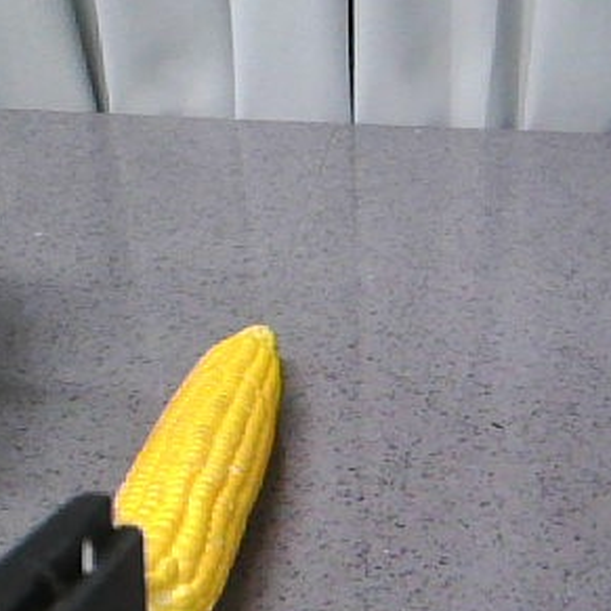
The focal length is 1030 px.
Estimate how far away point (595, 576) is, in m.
0.392
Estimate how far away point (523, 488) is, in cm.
43.4
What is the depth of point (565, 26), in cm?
73.1
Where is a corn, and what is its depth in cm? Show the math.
Position in the image: (192, 483)
Edges: (134, 463), (251, 505)
Size in the image = √((251 − 134)² + (505 − 463)²) = 124 px
True size ≈ 4.5 cm
Depth = focal length × true size ÷ size in the image = 1030 × 4.5 ÷ 124 = 37.4 cm
